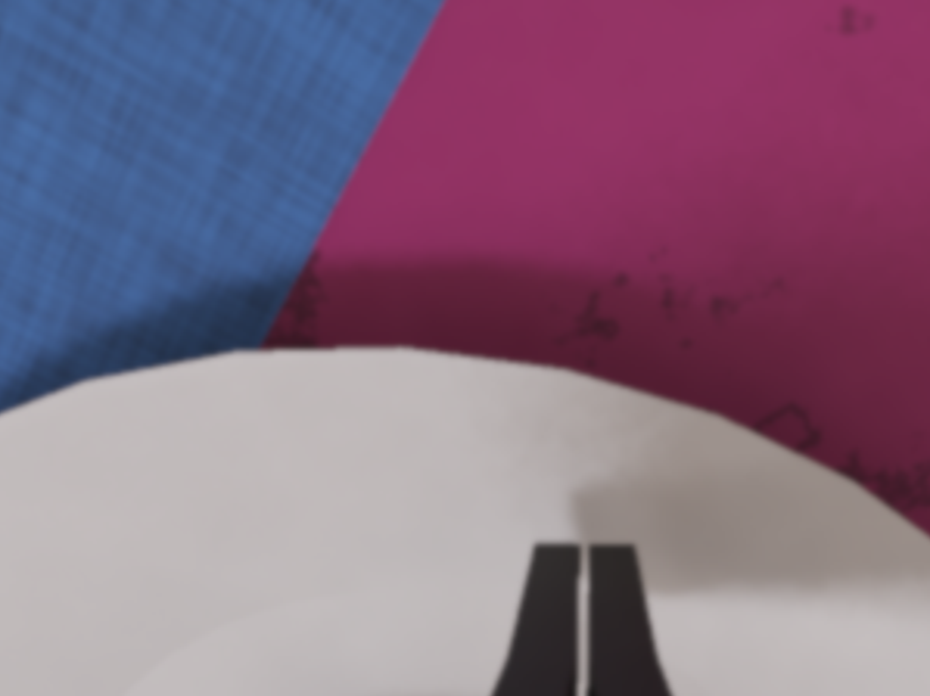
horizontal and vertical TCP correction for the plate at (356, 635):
Left by 0.037 m and down by 0.021 m.
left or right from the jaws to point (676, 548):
Right.
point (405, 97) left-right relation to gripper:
Left.
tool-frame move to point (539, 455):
Left by 0.006 m, up by 0.020 m and forward by 0.008 m.
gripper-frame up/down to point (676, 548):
Up by 0.003 m.
